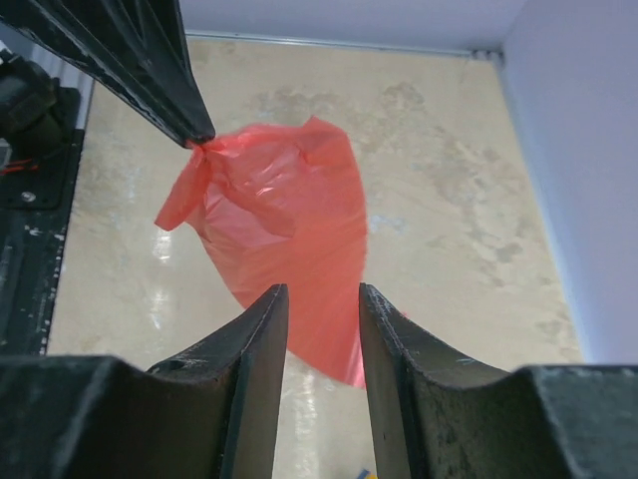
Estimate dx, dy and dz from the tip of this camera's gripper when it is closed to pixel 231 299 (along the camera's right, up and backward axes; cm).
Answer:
(-12.2, -5.3, -36.0)

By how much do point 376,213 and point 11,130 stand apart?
46.8 centimetres

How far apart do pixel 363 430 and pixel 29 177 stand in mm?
545

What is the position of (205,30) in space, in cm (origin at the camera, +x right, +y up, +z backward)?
(-21.8, 38.8, -70.1)

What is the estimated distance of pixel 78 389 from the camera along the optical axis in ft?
0.105

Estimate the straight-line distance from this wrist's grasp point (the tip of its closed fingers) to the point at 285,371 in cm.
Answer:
36.9

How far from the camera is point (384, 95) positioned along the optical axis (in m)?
0.683

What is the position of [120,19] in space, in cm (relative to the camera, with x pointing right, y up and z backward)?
(-6.7, 7.3, -12.5)

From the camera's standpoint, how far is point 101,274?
19.49 inches

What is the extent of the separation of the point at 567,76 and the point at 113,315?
762mm

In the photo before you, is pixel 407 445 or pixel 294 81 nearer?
pixel 407 445

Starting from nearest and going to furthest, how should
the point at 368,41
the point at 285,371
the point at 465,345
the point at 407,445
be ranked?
the point at 407,445
the point at 285,371
the point at 465,345
the point at 368,41

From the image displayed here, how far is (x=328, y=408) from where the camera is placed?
47.9 centimetres

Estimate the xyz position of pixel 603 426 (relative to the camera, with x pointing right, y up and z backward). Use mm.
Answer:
(22, -14, -30)

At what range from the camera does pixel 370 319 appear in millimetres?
113

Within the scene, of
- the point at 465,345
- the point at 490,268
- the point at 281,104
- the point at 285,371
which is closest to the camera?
the point at 285,371

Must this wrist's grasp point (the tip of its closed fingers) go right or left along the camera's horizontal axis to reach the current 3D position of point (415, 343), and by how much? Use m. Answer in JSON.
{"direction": "right", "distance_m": 0.021}

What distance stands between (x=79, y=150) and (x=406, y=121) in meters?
0.507

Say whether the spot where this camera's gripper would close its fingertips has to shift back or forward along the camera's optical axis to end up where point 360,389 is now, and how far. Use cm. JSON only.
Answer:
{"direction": "forward", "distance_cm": 34.4}

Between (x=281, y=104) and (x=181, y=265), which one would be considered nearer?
(x=181, y=265)

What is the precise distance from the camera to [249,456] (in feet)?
0.251

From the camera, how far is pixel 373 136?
0.645 m

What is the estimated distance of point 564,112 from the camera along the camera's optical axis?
0.635 m

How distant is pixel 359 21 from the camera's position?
0.728 metres

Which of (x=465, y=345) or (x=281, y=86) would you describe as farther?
(x=281, y=86)

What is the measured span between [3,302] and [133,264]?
0.482 feet

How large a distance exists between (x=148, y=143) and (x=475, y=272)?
0.520 m
